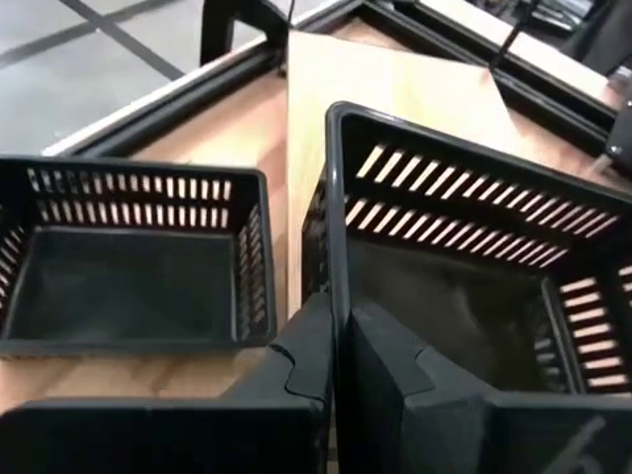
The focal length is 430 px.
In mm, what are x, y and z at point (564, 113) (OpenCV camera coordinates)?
(259, -129, 452)

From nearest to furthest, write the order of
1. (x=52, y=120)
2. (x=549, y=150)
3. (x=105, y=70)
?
(x=549, y=150), (x=52, y=120), (x=105, y=70)

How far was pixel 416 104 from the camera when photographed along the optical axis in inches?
13.78

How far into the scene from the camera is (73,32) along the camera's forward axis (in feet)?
5.476

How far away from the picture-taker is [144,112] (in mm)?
319

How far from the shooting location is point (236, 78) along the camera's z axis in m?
0.369

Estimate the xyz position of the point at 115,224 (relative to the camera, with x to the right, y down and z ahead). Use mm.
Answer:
(-129, -8, 269)

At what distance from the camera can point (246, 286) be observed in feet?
0.840

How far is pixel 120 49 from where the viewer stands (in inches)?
65.67

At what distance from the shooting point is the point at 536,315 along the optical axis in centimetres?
20.2

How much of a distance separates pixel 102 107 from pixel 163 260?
146.1 centimetres

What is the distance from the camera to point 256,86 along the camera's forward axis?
1.255 feet

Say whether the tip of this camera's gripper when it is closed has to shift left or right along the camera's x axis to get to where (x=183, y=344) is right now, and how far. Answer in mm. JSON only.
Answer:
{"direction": "left", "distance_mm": 67}

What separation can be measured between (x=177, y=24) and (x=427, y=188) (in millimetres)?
2010

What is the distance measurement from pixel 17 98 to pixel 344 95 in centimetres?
155.7

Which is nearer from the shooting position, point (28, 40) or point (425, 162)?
point (425, 162)

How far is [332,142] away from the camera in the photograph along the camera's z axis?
5.29 inches

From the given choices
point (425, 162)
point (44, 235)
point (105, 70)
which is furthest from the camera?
point (105, 70)

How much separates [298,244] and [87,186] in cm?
13.0

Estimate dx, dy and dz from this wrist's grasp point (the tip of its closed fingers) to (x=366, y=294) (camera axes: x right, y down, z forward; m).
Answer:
(0.014, 0.004, 0.066)

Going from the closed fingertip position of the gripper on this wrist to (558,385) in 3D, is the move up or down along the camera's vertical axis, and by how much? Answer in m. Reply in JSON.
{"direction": "down", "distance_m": 0.044}

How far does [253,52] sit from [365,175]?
277 millimetres

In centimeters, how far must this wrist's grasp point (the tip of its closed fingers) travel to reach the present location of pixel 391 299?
7.2

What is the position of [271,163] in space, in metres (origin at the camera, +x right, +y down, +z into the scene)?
(-0.035, -0.057, 0.334)

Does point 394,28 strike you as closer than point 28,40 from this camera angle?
Yes

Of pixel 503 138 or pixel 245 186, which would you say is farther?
pixel 503 138

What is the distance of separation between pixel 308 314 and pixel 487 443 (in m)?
0.053
